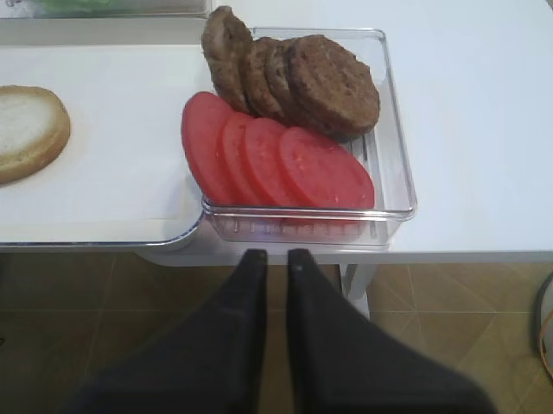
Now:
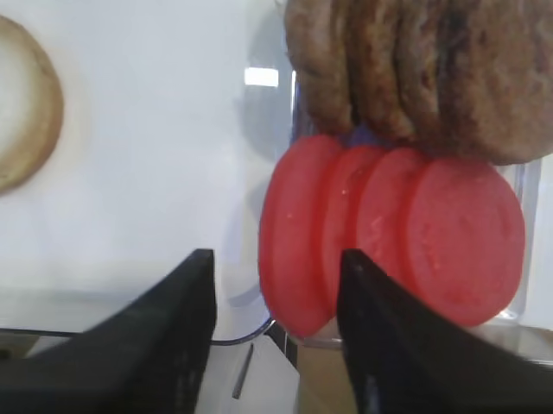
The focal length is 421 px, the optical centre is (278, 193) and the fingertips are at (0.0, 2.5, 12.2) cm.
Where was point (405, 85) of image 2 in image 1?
[270, 80]
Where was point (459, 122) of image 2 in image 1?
[298, 87]
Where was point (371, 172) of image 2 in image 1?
[254, 122]
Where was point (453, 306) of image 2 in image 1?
[320, 199]
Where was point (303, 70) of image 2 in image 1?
[210, 57]
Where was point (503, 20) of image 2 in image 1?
[316, 54]
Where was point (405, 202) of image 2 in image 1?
[278, 136]
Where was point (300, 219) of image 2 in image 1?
[206, 133]
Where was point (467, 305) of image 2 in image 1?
[331, 201]
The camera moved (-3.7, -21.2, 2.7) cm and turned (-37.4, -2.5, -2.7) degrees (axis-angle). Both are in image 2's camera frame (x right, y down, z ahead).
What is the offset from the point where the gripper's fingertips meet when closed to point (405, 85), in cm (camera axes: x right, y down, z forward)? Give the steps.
Match in image 1: (270, 80)
Lens distortion: small
Without the rotation = (270, 80) rotated by (37.4, 2.5, 2.7) degrees = (308, -354)
Parallax in y = -354 - 85 = -439 px
Pixels from centre = -354 - 193 = -547 px
Depth = (focal length · move down - pixels from centre · move ahead) / parallax = (421 · (-21.2) - (-547) · 2.7) / (-439) = (-8925.2 - (-1476.9)) / (-439) = -7448.3 / (-439) = 17.0 cm
Right of the camera = (x - centre x) · depth / focal length = (405 - 278) · 17.0 / 421 = 5.1 cm
Down from the camera = (y - centre y) · depth / focal length = (85 - 193) · 17.0 / 421 = -4.4 cm
Offset = (right, down, depth) - fingertips = (5.1, -4.4, 17.0) - (0.0, 2.5, 12.2) = (5.1, -6.9, 4.8) cm
Is that point where the fingertips would close? no
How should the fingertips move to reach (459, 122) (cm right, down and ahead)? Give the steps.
Match in image 1: (298, 87)
Lens distortion: small
Without the rotation = (298, 87) rotated by (37.4, 2.5, 2.7) degrees = (351, -336)
Parallax in y = -336 - 122 = -458 px
Pixels from centre = -336 - 193 = -529 px
Depth = (focal length · move down - pixels from centre · move ahead) / parallax = (421 · (-21.2) - (-529) · 2.7) / (-458) = (-8925.2 - (-1428.3)) / (-458) = -7496.9 / (-458) = 16.4 cm
Right of the camera = (x - centre x) · depth / focal length = (459 - 278) · 16.4 / 421 = 7.1 cm
Down from the camera = (y - centre y) · depth / focal length = (122 - 193) · 16.4 / 421 = -2.8 cm
Offset = (right, down, depth) - fingertips = (7.1, -2.8, 16.4) - (0.0, 2.5, 12.2) = (7.1, -5.3, 4.2) cm
Is that point where the fingertips would close? no
